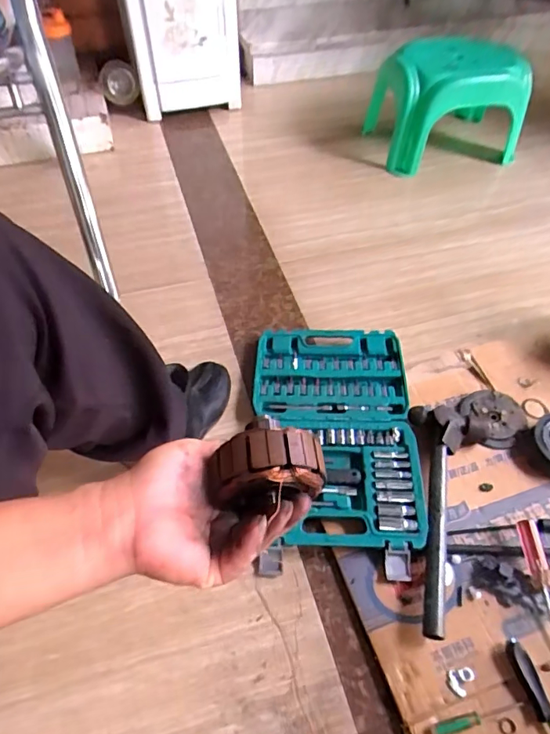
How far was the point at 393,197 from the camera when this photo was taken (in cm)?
130.5

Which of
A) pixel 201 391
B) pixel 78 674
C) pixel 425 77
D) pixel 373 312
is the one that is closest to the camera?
pixel 78 674

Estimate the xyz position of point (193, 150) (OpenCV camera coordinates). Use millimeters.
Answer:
(-223, -589, 1346)

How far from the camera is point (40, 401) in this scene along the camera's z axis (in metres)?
0.385

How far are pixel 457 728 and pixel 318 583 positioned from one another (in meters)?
0.215

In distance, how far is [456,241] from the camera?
115.7cm

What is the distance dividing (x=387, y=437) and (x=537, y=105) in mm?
2280

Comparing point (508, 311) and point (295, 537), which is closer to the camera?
point (295, 537)

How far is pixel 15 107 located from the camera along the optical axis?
786 millimetres

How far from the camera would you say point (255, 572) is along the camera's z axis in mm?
667

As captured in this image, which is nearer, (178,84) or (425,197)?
(425,197)

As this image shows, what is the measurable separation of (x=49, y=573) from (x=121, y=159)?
1.305 metres

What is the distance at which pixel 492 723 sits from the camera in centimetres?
55.3

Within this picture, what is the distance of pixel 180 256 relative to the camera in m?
1.108

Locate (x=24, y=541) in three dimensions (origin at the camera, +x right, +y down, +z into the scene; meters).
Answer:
(-0.144, 0.100, 0.284)

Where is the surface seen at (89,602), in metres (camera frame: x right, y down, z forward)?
(-0.243, 0.308, 0.646)

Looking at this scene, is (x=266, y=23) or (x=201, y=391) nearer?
(x=201, y=391)

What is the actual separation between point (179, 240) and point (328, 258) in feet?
1.141

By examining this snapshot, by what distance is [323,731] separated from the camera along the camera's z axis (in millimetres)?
562

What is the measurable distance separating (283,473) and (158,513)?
0.265 ft

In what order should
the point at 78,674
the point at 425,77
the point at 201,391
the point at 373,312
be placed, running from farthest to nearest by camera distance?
the point at 425,77, the point at 373,312, the point at 201,391, the point at 78,674

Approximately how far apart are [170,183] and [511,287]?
868 millimetres

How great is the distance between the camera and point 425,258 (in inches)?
44.33
